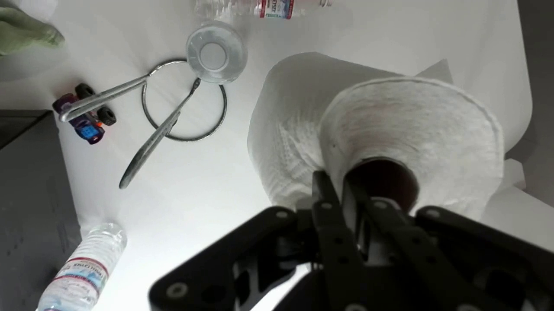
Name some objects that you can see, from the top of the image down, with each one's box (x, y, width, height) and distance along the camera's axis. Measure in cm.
- green glove: [0, 7, 65, 50], 41.1 cm
- clear plastic water bottle: [187, 21, 61, 63], 29.1 cm
- clear plastic water bottle: [38, 223, 89, 88], 41.4 cm

